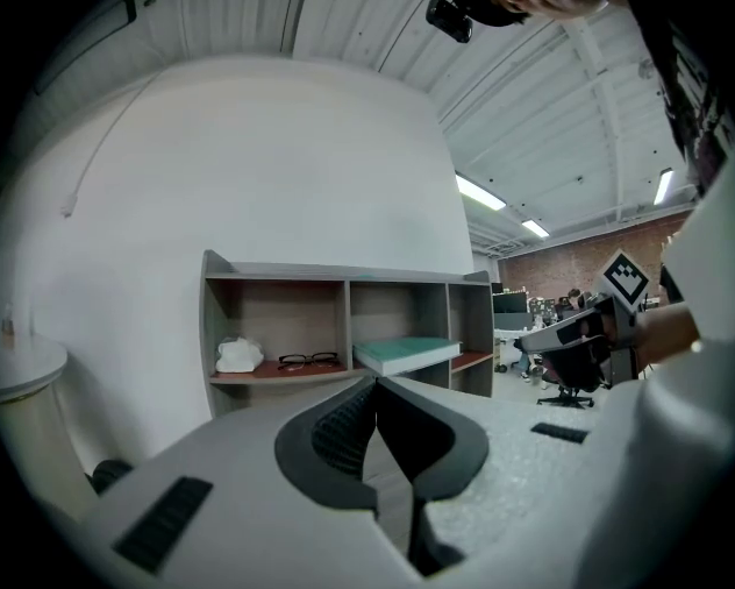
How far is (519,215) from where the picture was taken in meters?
2.682

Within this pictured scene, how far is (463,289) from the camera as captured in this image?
69.4 cm

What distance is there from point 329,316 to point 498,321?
273.4cm

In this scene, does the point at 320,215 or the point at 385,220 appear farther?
the point at 385,220

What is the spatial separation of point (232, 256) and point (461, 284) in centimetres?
70.0

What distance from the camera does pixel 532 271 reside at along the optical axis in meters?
3.838

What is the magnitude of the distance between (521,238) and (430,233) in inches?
190.35

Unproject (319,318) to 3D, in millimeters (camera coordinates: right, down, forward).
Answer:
(-135, 67, 478)

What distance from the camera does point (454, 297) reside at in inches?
26.62

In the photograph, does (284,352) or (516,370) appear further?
(516,370)

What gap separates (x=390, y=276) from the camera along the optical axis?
1.860 ft

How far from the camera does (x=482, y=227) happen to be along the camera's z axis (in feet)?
10.348

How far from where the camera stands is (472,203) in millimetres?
2452

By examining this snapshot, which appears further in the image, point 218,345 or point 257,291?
point 257,291

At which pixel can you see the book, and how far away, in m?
[406,352], 0.382 m

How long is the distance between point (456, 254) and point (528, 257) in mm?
5369

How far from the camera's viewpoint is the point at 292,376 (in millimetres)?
330

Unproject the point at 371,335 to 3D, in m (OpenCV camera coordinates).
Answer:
(0.012, 0.128, 0.535)
